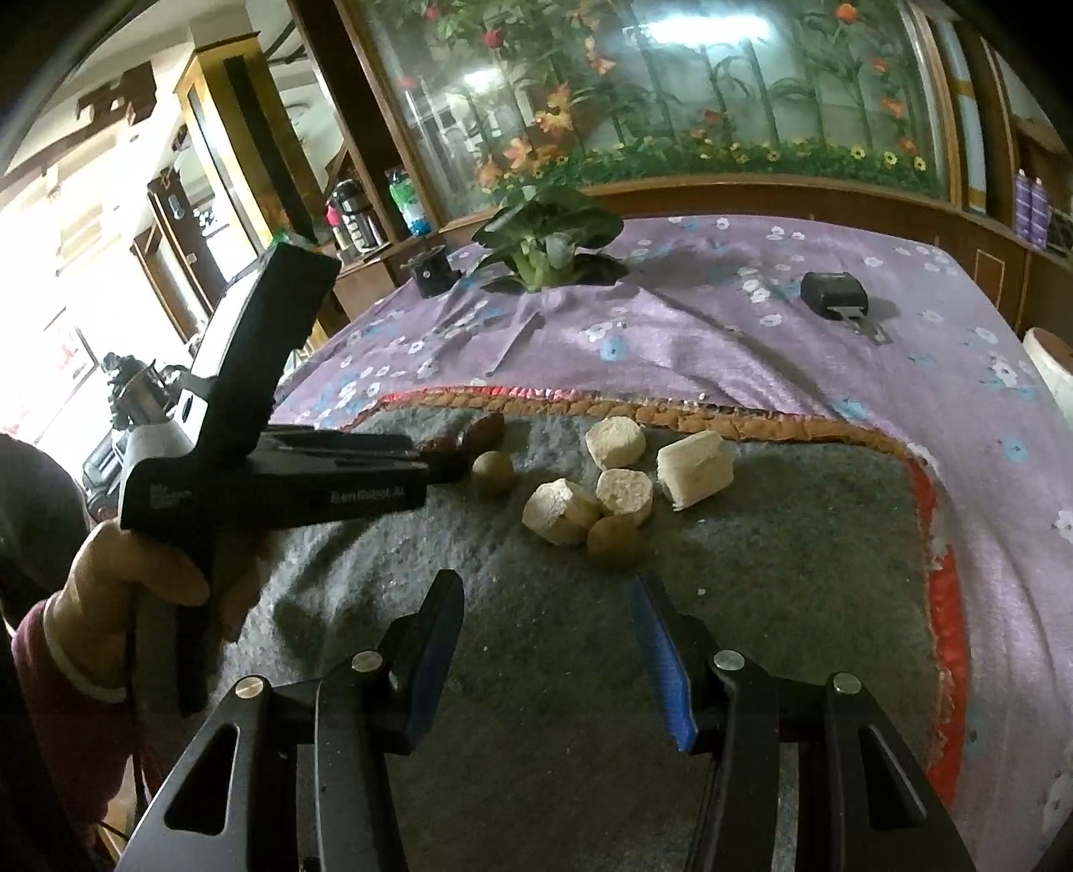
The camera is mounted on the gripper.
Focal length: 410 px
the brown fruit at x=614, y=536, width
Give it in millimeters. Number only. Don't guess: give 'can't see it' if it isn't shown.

22

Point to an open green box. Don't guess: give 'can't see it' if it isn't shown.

can't see it

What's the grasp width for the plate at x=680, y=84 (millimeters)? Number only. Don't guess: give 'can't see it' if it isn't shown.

can't see it

